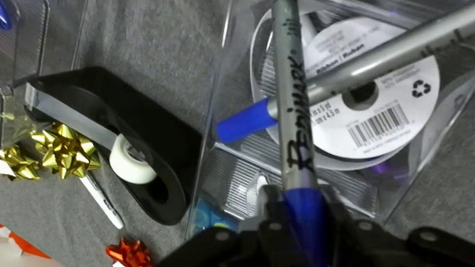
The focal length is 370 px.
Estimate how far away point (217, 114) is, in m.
0.287
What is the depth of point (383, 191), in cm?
27.4
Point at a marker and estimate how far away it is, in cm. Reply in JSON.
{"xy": [301, 192], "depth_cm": 15.4}
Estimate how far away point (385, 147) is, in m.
0.222
